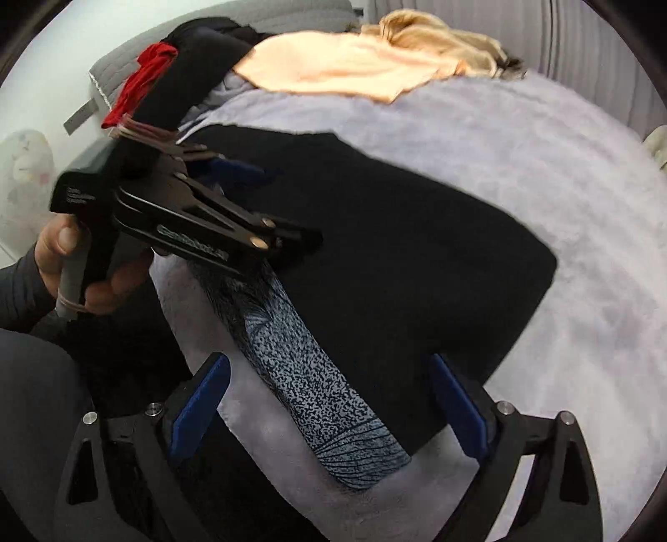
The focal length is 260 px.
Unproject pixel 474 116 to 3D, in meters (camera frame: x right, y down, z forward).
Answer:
(0.209, -0.238, 0.260)

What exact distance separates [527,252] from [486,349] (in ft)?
0.240

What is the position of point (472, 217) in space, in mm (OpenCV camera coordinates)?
(96, -45, 146)

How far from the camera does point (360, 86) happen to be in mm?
358

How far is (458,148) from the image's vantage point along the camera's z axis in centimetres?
21.0

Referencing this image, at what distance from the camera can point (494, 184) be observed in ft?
0.562

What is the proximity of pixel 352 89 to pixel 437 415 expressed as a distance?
485 millimetres

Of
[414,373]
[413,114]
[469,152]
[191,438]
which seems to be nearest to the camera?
[191,438]

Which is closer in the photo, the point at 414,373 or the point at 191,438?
the point at 191,438

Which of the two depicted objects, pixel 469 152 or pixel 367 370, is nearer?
pixel 367 370

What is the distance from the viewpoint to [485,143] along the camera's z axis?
0.702 feet

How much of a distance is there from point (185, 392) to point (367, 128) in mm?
302

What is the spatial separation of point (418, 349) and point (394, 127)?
256 millimetres

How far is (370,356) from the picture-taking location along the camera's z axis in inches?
4.82

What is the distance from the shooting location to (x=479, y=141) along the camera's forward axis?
21.8 cm

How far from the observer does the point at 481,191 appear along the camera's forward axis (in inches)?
6.64

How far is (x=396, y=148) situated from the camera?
22.0 cm

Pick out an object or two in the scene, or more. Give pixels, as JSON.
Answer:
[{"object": "speckled band", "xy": [316, 395]}]
